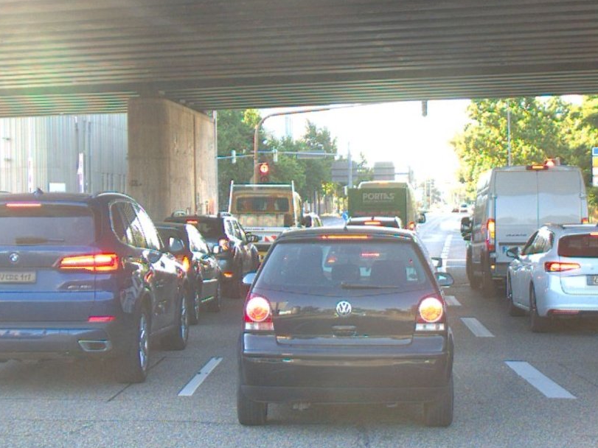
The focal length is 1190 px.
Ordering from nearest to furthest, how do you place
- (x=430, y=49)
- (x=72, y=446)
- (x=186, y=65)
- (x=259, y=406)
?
(x=72, y=446) → (x=259, y=406) → (x=430, y=49) → (x=186, y=65)

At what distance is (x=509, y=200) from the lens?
23.4 meters

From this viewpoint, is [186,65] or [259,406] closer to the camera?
[259,406]

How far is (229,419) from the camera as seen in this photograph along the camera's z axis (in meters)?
9.24

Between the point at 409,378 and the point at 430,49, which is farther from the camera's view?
the point at 430,49

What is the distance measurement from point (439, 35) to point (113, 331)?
16045 millimetres

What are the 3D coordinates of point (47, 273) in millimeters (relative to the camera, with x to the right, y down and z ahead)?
(-2205, 418, 10466)

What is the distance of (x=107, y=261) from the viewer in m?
10.6

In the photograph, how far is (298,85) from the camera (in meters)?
35.0

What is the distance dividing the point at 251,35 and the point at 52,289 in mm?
14556

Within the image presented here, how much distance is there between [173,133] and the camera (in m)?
35.4

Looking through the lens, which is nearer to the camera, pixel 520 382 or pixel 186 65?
pixel 520 382

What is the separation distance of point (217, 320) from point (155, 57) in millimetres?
10794

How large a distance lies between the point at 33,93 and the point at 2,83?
3713mm

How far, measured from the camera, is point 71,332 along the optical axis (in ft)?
34.0

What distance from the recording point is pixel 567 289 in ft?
52.1

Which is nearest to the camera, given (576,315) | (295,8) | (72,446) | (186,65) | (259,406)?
(72,446)

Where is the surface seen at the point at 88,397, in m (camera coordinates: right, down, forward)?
(-1.82, 1.43, 10.30)

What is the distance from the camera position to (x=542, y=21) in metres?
23.3

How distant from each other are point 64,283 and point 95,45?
1563 cm

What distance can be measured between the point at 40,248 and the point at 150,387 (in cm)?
162

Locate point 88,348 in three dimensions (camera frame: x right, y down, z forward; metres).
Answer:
(-1.83, 1.03, 10.39)

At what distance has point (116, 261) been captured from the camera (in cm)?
1062
